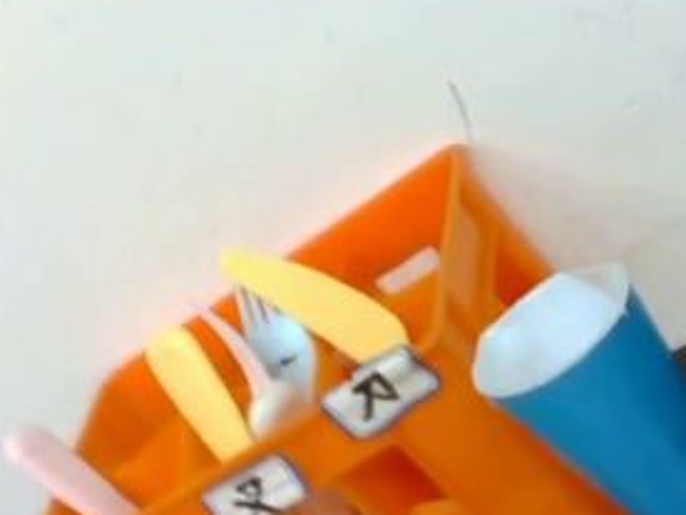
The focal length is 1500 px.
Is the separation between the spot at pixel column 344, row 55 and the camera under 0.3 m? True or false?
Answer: false
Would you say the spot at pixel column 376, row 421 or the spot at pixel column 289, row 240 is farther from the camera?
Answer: the spot at pixel column 289, row 240
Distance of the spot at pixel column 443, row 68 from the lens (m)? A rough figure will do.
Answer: 0.57 m
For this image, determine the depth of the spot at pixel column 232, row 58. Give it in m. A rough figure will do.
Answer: 0.58 m
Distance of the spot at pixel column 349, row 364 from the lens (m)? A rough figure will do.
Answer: 0.55 m
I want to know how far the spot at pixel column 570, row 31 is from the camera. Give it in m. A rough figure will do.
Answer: 0.56 m
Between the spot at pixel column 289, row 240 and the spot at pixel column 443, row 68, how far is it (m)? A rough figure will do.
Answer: 0.10 m
